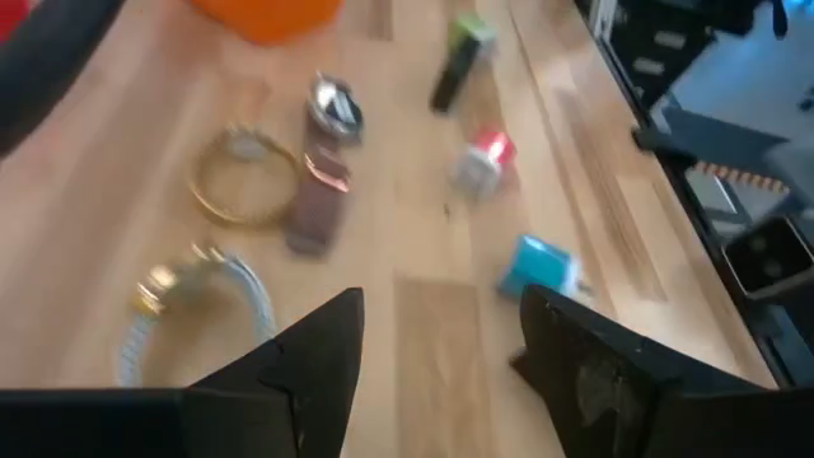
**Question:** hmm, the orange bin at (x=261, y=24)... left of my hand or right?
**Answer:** left

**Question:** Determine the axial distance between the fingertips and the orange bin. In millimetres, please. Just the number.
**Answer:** 218

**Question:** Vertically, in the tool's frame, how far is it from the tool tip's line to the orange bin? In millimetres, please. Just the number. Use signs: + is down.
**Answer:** -94

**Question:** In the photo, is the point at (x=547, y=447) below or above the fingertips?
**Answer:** below

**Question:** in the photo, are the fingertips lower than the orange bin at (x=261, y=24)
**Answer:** yes

